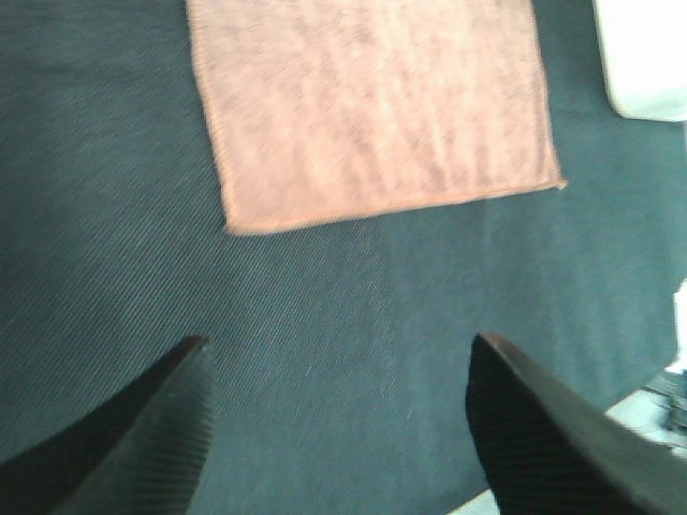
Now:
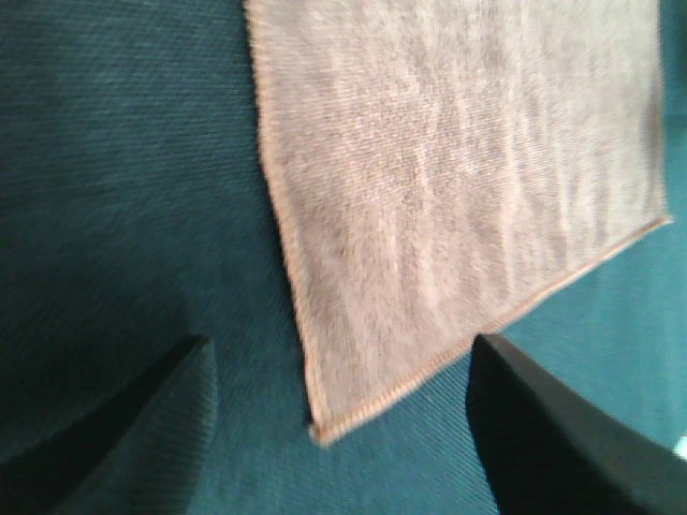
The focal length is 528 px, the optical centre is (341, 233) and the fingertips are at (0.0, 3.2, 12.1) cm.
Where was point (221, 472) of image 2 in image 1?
[168, 234]
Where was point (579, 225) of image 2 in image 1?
[458, 166]
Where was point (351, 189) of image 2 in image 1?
[254, 94]
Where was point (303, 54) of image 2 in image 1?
[219, 15]
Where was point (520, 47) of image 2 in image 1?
[389, 35]
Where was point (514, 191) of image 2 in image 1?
[388, 126]
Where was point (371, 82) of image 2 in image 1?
[267, 37]
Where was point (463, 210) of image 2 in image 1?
[343, 128]
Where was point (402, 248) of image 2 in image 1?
[293, 139]
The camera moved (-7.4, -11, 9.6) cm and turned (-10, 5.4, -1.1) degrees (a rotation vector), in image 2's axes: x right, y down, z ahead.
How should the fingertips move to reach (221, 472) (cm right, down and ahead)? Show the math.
Same point in image 1: (168, 234)
Lens distortion: small
Corrected for the turn = (168, 234) rotated by (10, -5.4, 1.1) degrees = (108, 135)
Shift in y = 135 - 472 = -337 px
Pixels from centre = 135 - 233 = -98 px
Depth = (focal length · move down - pixels from centre · move ahead) / shift = (528 · (-11) - (-98) · 9.6) / (-337) = (-5808 - (-940.8)) / (-337) = -4867.2 / (-337) = 14.4 cm
Right of the camera = (x - centre x) · depth / focal length = (221 - 341) · 14.4 / 528 = -3.3 cm
Down from the camera = (y - centre y) · depth / focal length = (472 - 233) · 14.4 / 528 = 6.5 cm
Offset = (right, down, depth) - fingertips = (-3.3, 6.5, 14.4) - (0.0, 3.2, 12.1) = (-3.3, 3.3, 2.3) cm
Between the fingers? no
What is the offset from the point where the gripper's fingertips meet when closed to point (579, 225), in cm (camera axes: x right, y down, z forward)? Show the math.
Same point in image 1: (458, 166)
Lens distortion: small
Corrected for the turn = (458, 166) rotated by (10, -5.4, 1.1) degrees = (412, 73)
Shift in x = 412 - 579 = -167 px
Pixels from centre = 412 - 341 = 71 px
Depth = (focal length · move right - pixels from centre · move ahead) / shift = (528 · (-7.4) - 71 · 9.6) / (-167) = (-3907.2 - 681.6) / (-167) = -4588.8 / (-167) = 27.5 cm
Right of the camera ≈ 12.2 cm
Down from the camera ≈ -0.4 cm
Offset = (right, down, depth) - fingertips = (12.2, -0.4, 27.5) - (0.0, 3.2, 12.1) = (12.2, -3.6, 15.4) cm
Between the fingers? no
